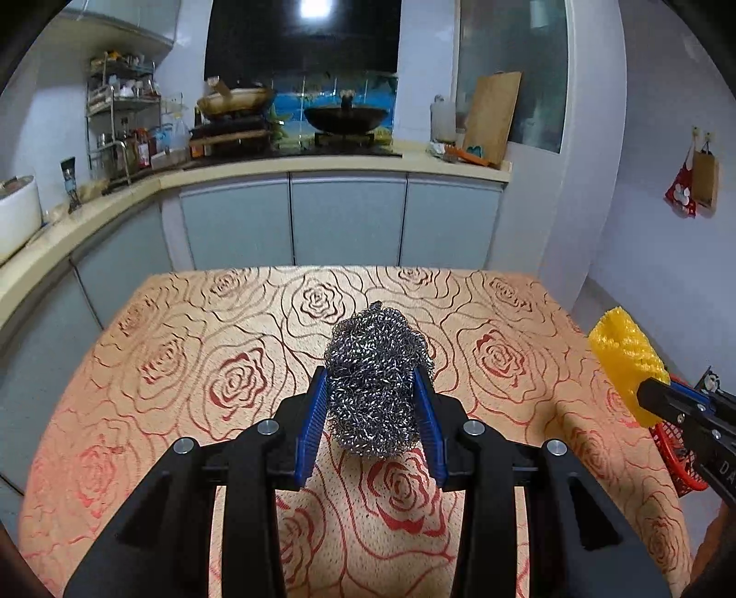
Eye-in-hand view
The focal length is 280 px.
Prompt: What depth does the camera see the table at column 138, row 390 at?
Response: 20.1 centimetres.

Prompt: Am I right that the spot at pixel column 432, row 297 is closer to the camera than the spot at pixel column 140, row 250, or not? True or false?
Response: True.

Prompt: which one is more distant the spot at pixel column 440, row 359 or the steel scourer at column 374, row 382
Response: The spot at pixel column 440, row 359.

Prompt: Which is nearer to the camera, would you say: the spot at pixel column 457, row 97 or the spot at pixel column 155, row 235?
Response: The spot at pixel column 155, row 235.

Prompt: Would you say the spot at pixel column 271, row 273 lies more than 20 centimetres from where the camera is? True or false?
Response: True.

Prompt: camera to the spot at pixel column 233, row 92 distance pls
Response: 67.2 centimetres.

